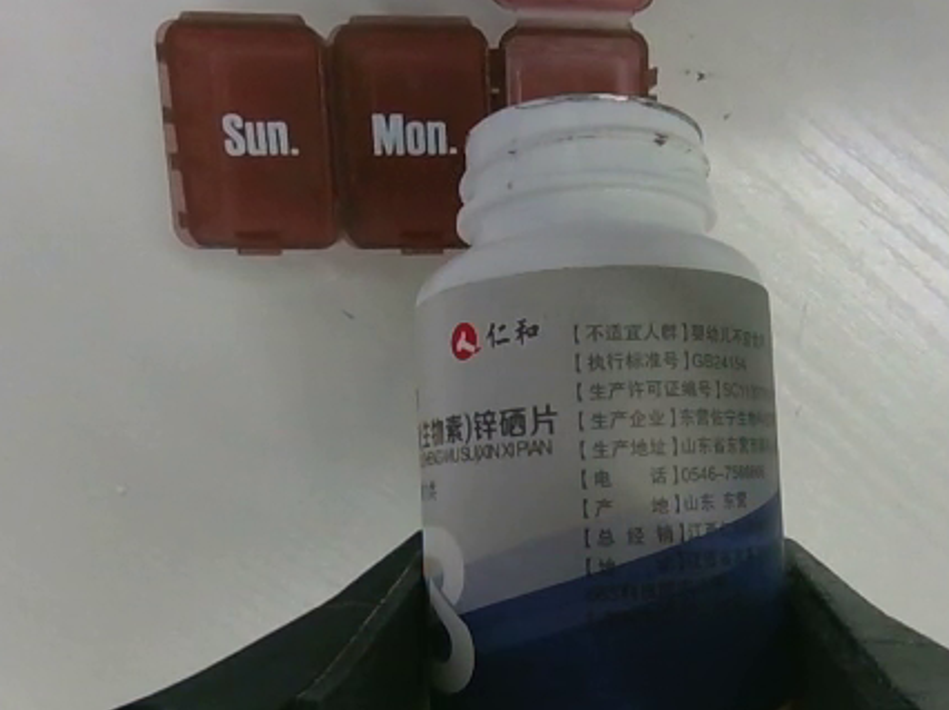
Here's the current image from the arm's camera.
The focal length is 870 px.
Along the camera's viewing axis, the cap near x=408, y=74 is 15.1 cm out.
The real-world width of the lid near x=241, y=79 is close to 2.8 cm.
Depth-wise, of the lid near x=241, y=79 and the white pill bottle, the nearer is the white pill bottle.
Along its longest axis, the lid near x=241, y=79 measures 4.0 cm.
